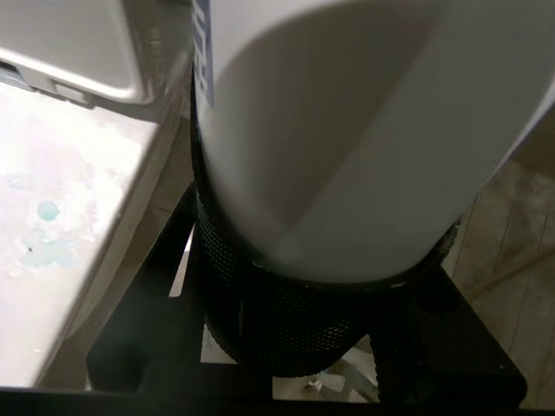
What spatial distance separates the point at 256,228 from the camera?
66 mm

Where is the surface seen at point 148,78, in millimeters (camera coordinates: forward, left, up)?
(213, 76, 77)

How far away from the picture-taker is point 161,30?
0.650ft

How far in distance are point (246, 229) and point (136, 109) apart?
0.772ft

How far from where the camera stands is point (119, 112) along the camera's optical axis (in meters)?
0.27

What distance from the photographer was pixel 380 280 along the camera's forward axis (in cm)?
7.5

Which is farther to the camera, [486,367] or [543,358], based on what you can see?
[543,358]

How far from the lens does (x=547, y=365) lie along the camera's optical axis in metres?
0.77

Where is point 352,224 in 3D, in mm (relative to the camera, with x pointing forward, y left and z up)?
(62, -12, -3)

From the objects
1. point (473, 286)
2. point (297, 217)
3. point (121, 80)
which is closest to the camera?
point (297, 217)

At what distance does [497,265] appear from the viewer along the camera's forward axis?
2.573 ft

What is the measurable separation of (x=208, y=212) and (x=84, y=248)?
224 millimetres

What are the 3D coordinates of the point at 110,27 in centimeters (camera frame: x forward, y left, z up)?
(17.1, 8.0, 8.7)

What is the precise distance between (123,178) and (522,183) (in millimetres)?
847

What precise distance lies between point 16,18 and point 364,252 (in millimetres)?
217

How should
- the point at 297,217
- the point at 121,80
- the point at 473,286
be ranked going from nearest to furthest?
the point at 297,217 < the point at 121,80 < the point at 473,286

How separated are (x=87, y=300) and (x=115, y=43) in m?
0.18

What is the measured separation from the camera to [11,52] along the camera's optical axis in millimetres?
213

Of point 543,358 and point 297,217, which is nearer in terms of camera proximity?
point 297,217

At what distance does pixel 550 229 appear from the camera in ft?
2.71

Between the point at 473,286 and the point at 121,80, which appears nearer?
the point at 121,80

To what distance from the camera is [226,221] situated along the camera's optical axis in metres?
0.07

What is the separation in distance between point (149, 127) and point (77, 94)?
5.2cm
